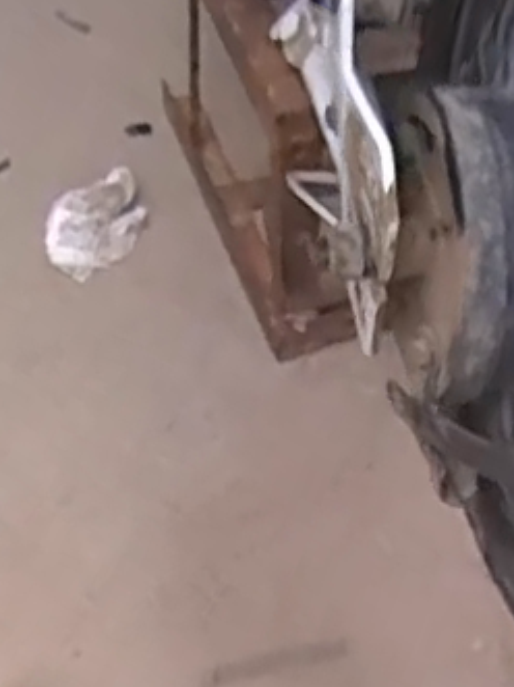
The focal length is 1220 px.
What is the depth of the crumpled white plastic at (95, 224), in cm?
90.5
